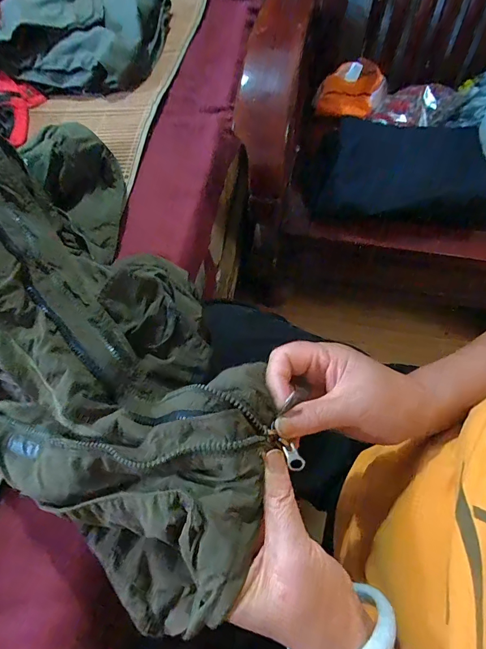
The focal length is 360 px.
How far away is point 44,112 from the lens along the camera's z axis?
0.563m

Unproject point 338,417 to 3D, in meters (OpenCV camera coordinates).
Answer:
(0.068, 0.066, 0.257)

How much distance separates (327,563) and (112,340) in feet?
0.813

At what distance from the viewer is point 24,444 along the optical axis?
29.1 cm

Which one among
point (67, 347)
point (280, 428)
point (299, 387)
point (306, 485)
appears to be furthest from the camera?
point (306, 485)

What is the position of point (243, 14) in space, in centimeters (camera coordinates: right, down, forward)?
(0.0, -59.3, 68.1)

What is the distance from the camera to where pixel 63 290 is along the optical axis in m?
0.341

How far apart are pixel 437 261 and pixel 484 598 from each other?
521mm

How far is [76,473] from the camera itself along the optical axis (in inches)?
9.80

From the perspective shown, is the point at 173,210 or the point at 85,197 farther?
the point at 173,210

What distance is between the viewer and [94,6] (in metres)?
0.616

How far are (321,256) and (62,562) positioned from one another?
1.871ft

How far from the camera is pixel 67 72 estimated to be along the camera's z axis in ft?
1.857

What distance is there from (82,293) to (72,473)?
17.1 cm

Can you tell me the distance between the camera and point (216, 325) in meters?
0.416

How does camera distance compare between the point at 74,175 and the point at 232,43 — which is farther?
the point at 232,43

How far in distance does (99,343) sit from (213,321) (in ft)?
0.435

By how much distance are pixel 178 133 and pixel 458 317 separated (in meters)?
0.670

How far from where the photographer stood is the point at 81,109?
55.9cm

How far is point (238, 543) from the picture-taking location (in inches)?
8.53

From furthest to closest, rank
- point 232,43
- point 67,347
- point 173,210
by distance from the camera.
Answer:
point 232,43, point 173,210, point 67,347

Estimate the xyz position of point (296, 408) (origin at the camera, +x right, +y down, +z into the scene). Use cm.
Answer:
(3.9, 6.1, 26.1)

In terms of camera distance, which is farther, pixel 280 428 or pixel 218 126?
pixel 218 126
